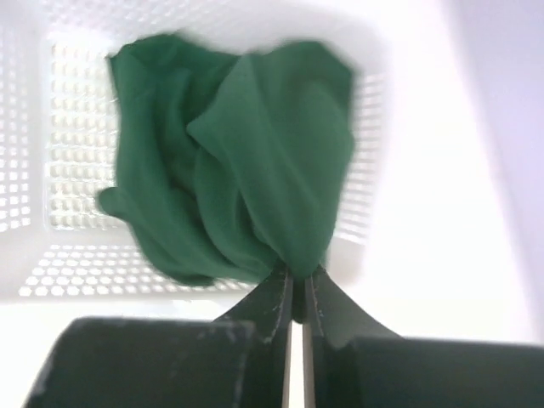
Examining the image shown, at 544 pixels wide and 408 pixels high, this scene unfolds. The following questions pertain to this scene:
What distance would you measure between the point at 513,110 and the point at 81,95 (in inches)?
18.16

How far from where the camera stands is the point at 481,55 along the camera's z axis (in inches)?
14.41

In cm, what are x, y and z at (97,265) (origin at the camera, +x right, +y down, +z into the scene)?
(-18.5, 6.0, 34.8)

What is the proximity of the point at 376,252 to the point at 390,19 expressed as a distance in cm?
31.6

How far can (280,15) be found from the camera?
39.3cm

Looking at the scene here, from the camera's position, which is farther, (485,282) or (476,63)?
(485,282)

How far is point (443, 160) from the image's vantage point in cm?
47.4

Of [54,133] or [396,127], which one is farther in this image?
[396,127]

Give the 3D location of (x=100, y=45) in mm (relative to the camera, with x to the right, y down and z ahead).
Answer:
(-175, -166, 334)

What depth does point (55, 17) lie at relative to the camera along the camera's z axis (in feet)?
1.040

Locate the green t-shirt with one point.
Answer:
[246,170]

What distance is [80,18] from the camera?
0.325 m

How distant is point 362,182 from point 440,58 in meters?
0.181

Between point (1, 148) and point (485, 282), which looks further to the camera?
point (485, 282)

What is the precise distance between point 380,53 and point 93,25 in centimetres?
33.6

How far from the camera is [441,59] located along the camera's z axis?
1.346ft

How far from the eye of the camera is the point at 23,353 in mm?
327

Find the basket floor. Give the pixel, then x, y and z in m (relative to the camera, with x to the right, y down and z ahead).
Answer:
(81, 183), at (-0.196, -0.026, 0.336)

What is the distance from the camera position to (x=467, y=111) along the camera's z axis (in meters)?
0.413
